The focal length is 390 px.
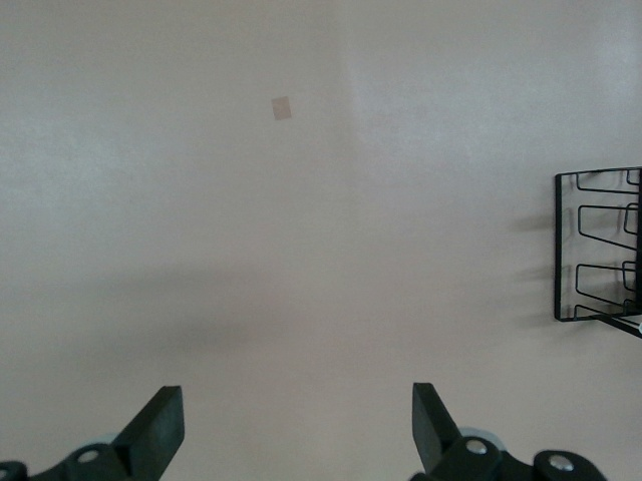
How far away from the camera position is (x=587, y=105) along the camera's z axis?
0.558 meters

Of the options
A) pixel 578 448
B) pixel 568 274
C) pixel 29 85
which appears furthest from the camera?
pixel 578 448

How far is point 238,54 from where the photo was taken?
1.751 ft

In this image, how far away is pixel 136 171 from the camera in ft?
1.810

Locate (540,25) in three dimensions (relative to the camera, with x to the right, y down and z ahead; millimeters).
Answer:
(303, -308, 541)

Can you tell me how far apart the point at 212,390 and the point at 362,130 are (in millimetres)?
454

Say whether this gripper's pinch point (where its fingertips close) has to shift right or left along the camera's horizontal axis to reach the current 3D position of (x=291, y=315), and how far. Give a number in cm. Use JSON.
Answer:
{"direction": "left", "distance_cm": 3.9}

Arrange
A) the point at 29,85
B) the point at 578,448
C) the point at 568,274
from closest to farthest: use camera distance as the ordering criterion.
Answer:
the point at 29,85 < the point at 568,274 < the point at 578,448

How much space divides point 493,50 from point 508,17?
48mm

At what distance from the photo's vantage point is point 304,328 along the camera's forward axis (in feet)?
1.943

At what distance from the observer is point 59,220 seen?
558 millimetres

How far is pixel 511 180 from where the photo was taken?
1.873ft

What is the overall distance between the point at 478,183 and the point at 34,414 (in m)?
0.763

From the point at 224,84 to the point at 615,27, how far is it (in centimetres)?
55.5

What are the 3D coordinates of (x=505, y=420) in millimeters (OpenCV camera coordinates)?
(293, 285, 624)

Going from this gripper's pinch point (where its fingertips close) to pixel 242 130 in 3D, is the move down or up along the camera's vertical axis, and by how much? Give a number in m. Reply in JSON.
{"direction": "up", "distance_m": 0.224}

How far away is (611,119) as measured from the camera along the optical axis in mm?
562

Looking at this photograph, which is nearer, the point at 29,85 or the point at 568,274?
the point at 29,85

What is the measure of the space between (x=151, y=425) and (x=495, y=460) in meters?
0.102

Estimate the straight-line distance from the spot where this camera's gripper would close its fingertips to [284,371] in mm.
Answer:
460

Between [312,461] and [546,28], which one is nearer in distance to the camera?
[546,28]

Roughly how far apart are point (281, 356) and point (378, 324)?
157 mm

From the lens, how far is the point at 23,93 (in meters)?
0.532

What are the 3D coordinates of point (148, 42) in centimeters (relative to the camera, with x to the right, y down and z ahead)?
(-24.0, -27.7, 52.8)

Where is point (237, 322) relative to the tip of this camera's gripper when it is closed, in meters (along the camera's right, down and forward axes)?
(-0.121, 0.055, 0.423)

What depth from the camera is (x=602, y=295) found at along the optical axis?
1.968ft

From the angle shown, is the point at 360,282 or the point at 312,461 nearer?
the point at 360,282
